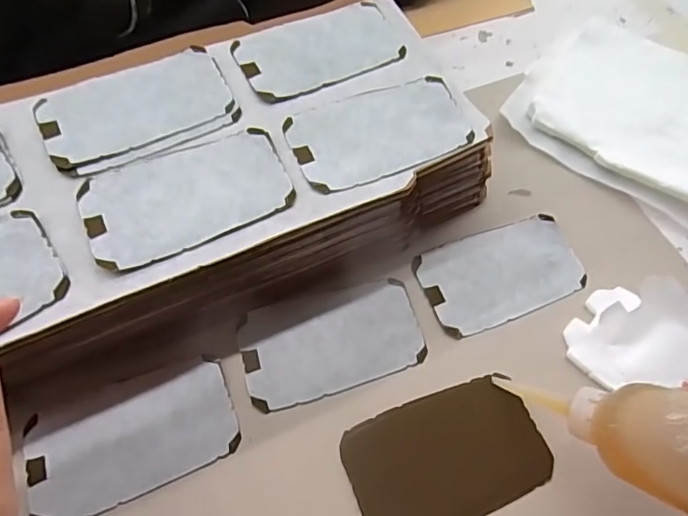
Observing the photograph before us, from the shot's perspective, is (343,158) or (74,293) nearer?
(74,293)

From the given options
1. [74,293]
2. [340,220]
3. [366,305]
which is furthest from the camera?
[366,305]

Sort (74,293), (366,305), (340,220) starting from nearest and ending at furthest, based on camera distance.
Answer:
(74,293), (340,220), (366,305)

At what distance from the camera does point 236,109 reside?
0.359 meters

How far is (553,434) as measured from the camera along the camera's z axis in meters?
0.320

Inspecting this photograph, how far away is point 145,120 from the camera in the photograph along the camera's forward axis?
1.154ft

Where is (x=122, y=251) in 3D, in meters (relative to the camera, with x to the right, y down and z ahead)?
(-0.127, -0.004, 0.303)

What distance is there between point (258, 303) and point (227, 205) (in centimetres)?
7.5

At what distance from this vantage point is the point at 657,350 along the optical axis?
13.35 inches

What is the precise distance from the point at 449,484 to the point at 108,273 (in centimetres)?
23.5

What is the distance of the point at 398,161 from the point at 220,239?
12.6cm

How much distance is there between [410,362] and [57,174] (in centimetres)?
25.5

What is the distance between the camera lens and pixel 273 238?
31.3 cm

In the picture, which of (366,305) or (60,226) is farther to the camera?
(366,305)

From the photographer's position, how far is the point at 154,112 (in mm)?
355

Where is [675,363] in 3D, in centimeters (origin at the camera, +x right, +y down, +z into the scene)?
(22.1, 7.0, 33.3)

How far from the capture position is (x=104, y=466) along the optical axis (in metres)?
0.313

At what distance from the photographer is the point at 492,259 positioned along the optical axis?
384 millimetres

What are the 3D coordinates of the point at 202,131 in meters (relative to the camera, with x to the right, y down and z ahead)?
(-0.094, -0.085, 0.350)

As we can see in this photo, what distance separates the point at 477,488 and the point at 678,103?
387 mm

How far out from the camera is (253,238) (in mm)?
312

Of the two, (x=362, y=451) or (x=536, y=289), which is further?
(x=536, y=289)

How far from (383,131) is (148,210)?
0.525 ft
